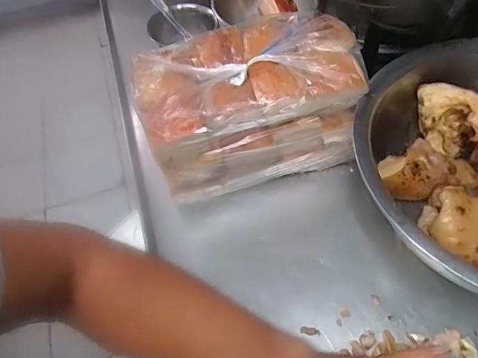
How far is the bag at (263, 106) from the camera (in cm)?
58.5
